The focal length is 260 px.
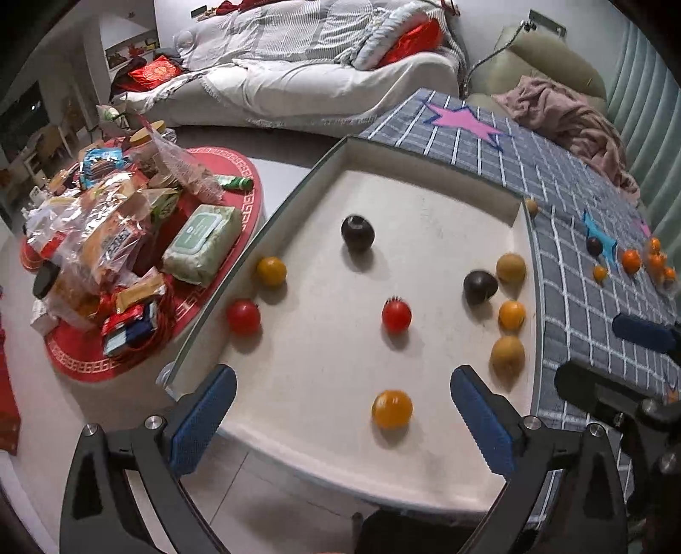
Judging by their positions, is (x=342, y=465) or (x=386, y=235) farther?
(x=386, y=235)

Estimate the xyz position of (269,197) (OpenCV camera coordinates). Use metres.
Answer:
(-0.311, -0.394, 1.022)

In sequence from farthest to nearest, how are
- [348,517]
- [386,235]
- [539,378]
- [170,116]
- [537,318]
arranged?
1. [170,116]
2. [348,517]
3. [386,235]
4. [537,318]
5. [539,378]

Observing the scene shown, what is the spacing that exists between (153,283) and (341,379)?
0.36 meters

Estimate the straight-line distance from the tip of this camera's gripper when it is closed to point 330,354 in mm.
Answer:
36

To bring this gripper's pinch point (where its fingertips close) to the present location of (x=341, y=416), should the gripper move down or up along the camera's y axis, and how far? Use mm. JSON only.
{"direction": "down", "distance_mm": 40}

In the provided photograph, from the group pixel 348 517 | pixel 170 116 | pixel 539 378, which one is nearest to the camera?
pixel 539 378

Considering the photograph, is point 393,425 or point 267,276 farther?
point 267,276

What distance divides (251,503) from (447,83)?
1436 mm

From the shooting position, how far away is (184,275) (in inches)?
14.94

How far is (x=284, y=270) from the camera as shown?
18.2cm

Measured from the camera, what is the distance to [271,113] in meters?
1.05

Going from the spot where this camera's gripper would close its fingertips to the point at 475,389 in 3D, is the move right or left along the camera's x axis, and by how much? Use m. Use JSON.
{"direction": "right", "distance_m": 0.049}

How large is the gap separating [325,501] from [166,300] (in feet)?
1.94

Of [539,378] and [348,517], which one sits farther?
[348,517]

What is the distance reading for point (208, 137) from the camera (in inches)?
52.23

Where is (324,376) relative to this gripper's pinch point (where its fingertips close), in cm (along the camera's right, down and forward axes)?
(-1.1, 1.8, 2.7)

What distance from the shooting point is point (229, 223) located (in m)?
0.43

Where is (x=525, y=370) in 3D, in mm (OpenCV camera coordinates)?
(125, 54, 143)

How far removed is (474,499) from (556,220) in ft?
1.12

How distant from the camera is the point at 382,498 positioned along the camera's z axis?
0.10m

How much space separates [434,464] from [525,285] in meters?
0.16

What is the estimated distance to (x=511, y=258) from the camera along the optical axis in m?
0.19

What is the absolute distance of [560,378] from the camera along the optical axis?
0.258 feet

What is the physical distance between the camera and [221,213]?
16.89 inches

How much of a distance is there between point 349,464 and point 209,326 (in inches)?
4.64

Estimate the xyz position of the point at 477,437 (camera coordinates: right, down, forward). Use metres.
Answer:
(0.049, 0.053, 0.076)
